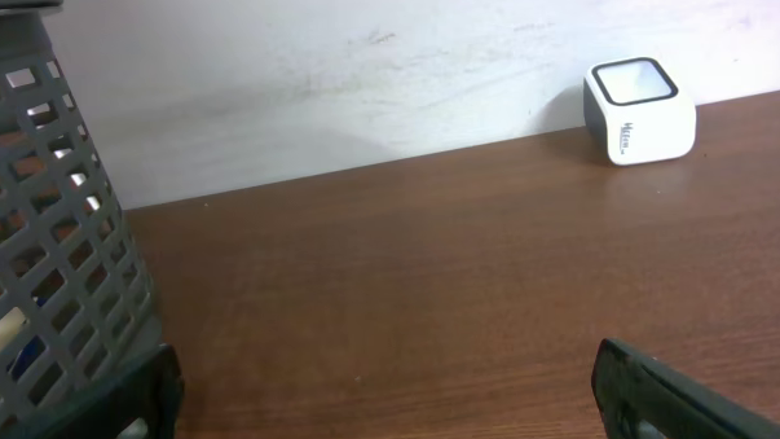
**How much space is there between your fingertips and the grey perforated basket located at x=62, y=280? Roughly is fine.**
Approximately 30 centimetres.

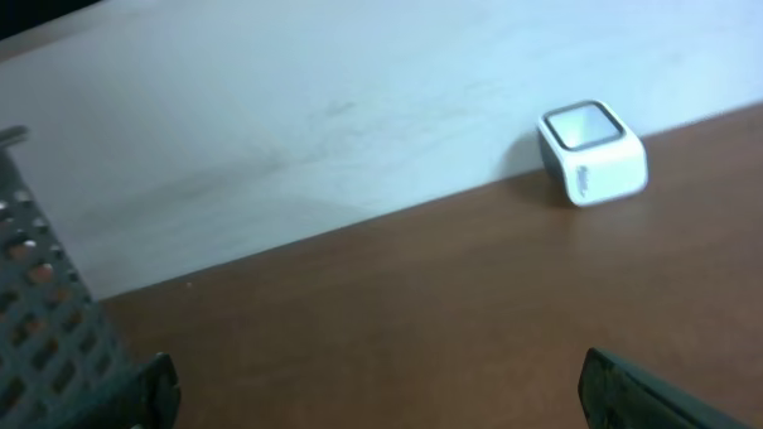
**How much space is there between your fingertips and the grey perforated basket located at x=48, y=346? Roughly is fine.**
Approximately 30 centimetres.

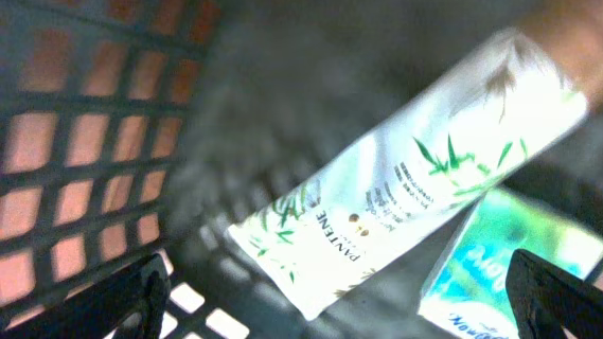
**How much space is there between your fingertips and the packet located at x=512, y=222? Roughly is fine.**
Approximately 9 centimetres.

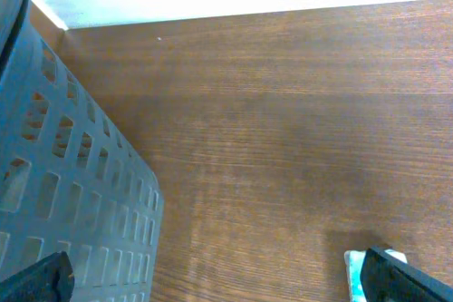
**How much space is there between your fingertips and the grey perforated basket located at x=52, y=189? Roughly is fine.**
Approximately 12 centimetres.

